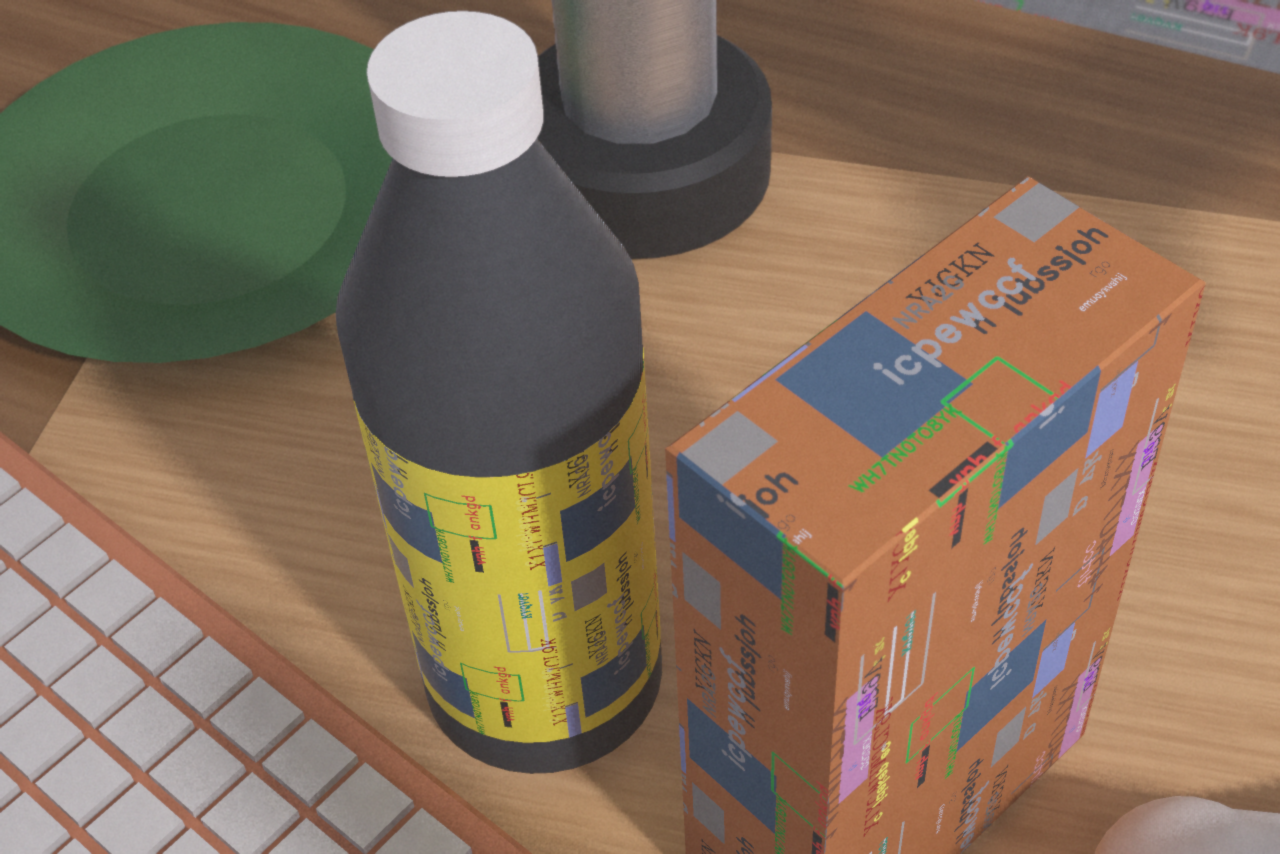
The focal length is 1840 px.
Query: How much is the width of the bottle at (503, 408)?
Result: 5.9 centimeters
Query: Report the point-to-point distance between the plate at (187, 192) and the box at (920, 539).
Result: 35.7 centimeters
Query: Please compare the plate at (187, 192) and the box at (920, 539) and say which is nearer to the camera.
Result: The box
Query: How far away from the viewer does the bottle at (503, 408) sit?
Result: 34.9 centimeters
